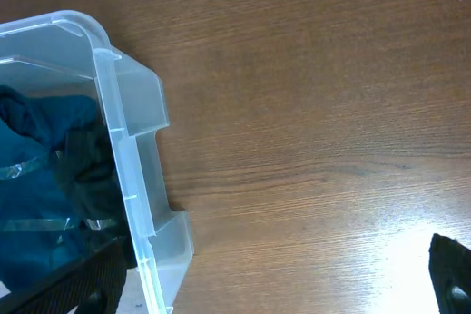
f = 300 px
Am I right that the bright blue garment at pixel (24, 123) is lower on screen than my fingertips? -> No.
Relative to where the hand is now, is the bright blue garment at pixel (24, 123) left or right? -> My answer: left.
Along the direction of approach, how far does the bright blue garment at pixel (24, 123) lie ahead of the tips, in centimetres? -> About 18.5 centimetres along the axis.
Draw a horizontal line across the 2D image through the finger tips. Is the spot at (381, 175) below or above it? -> In the 2D image, the spot at (381, 175) is above the finger tips.
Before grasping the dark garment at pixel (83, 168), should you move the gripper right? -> no
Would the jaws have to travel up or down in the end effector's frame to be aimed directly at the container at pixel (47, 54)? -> In the gripper's frame, pointing straight at the container at pixel (47, 54) requires the gripper to move up.
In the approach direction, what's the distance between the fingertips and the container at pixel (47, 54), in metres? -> About 0.197 metres, forward only.
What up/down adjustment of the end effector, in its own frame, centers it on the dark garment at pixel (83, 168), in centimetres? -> In the gripper's own frame, the vertical correction needed to align with the dark garment at pixel (83, 168) is 6.6 centimetres down.
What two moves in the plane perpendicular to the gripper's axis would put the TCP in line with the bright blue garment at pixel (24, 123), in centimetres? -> The gripper should go 22.6 centimetres to the left and 2.0 centimetres down.
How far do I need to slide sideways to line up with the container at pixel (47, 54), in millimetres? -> 193 millimetres to the left.
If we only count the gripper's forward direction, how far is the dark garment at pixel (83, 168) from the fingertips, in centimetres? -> Still 18.2 centimetres.
